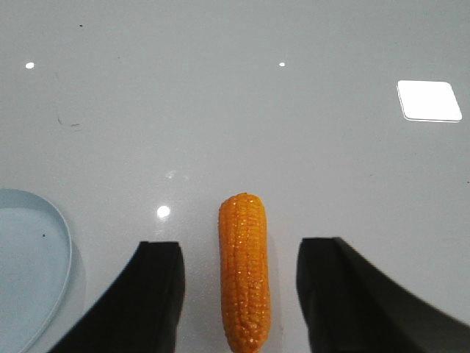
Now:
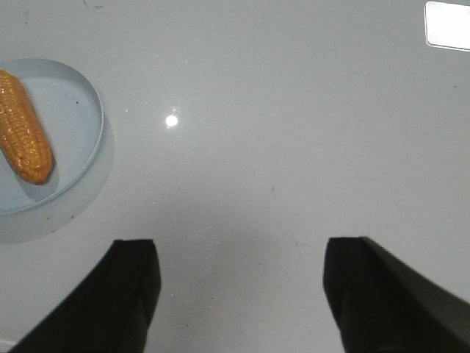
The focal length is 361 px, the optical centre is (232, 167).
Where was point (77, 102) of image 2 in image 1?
[44, 235]
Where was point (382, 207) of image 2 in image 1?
hidden
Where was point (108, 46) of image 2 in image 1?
[81, 166]
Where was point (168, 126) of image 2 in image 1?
hidden
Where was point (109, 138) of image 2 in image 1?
[79, 277]
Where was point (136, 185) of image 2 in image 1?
hidden
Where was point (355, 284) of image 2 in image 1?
on the gripper
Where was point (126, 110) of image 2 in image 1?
[100, 239]
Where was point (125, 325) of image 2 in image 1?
on the gripper
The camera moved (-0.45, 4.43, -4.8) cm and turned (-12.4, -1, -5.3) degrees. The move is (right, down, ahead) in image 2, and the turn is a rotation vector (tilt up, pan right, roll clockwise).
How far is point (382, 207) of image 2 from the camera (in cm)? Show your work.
In image 1: hidden, so can't triangulate
Depth ≈ 36.6 cm
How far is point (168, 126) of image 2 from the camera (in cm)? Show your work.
In image 1: hidden, so can't triangulate
Depth ≈ 40.2 cm
